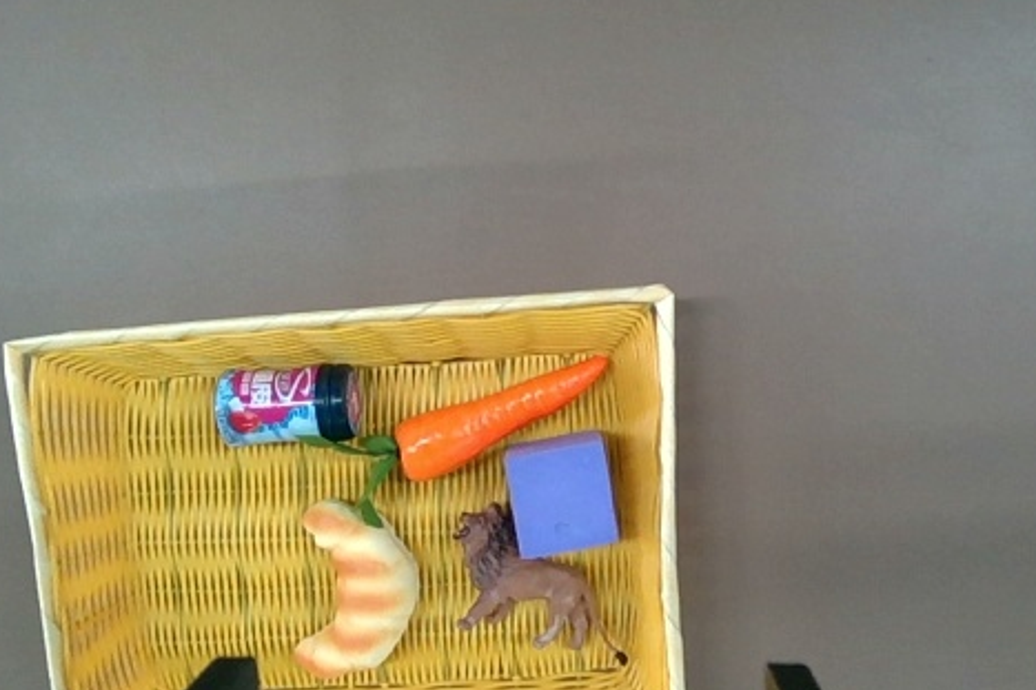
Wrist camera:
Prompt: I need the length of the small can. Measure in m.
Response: 0.085

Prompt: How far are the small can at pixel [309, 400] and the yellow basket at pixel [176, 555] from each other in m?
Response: 0.161

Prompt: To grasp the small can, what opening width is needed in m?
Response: 0.043

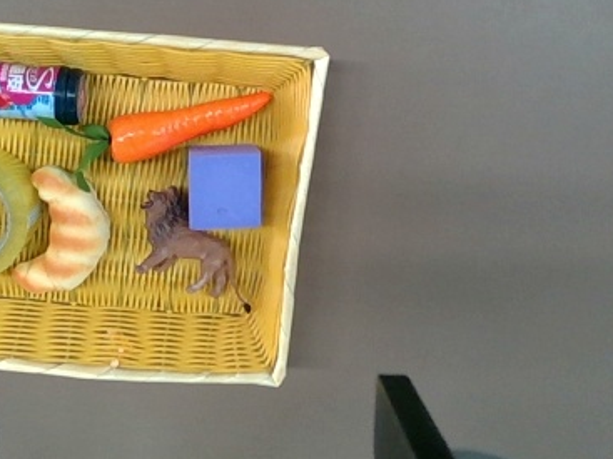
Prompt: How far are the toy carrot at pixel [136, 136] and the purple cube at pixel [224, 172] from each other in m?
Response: 0.082

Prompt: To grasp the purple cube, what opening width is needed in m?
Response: 0.059

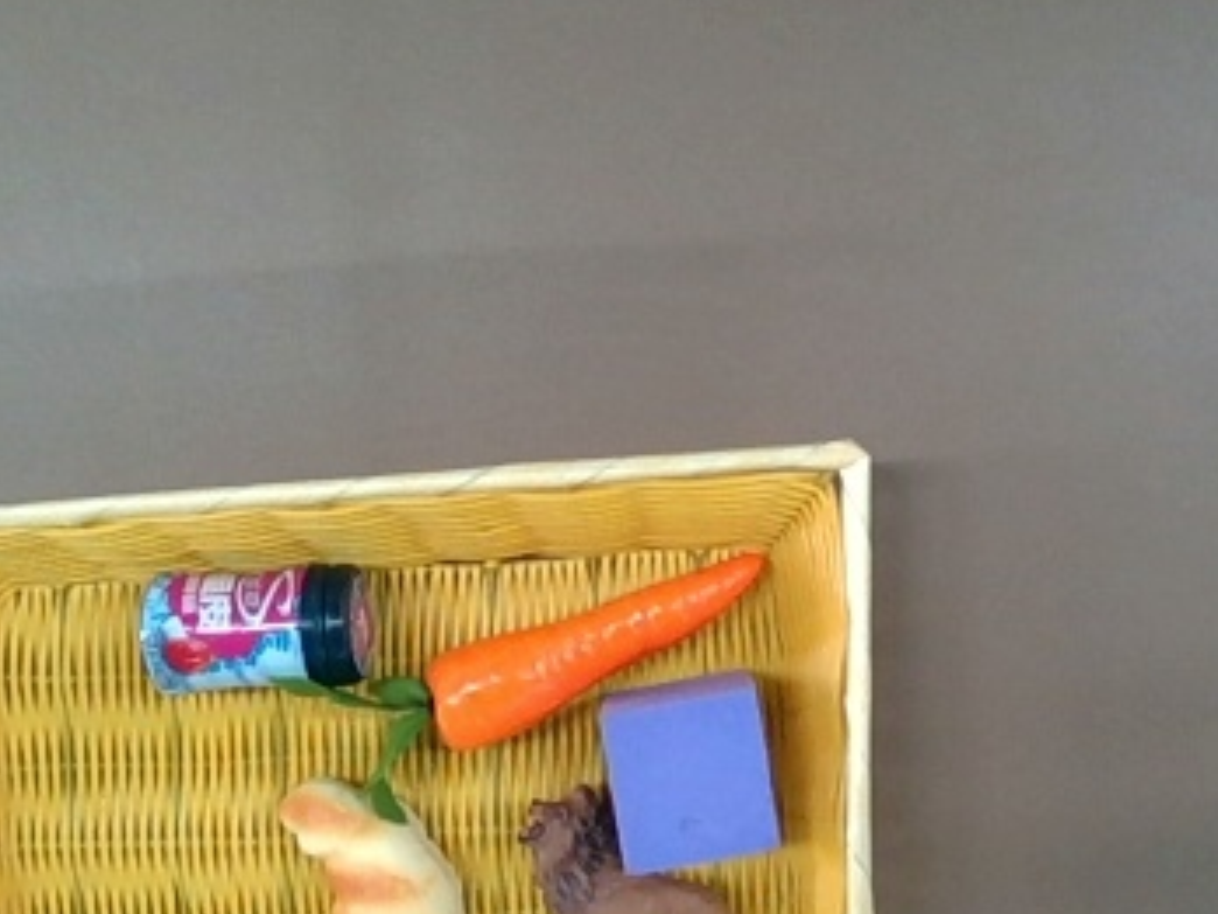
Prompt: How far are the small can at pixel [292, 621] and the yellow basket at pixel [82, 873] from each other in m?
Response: 0.163

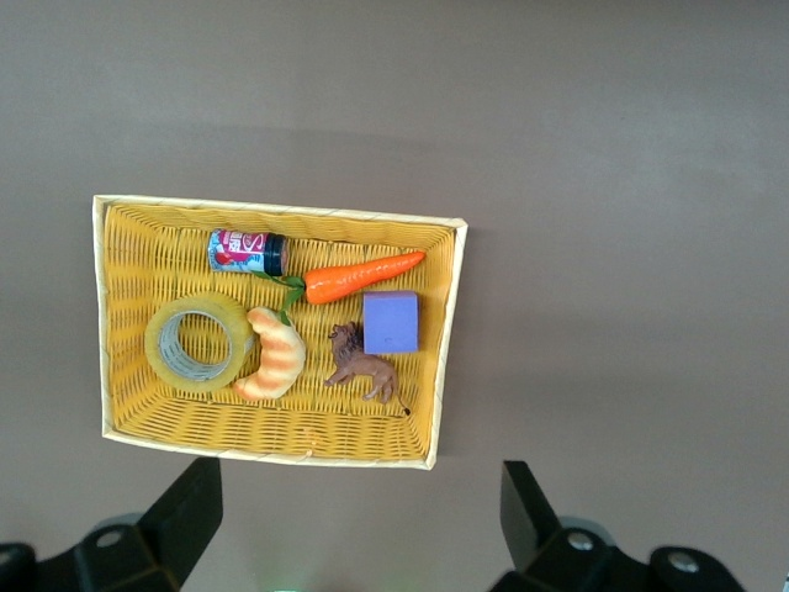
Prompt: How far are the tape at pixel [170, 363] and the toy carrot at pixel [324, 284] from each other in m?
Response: 0.199

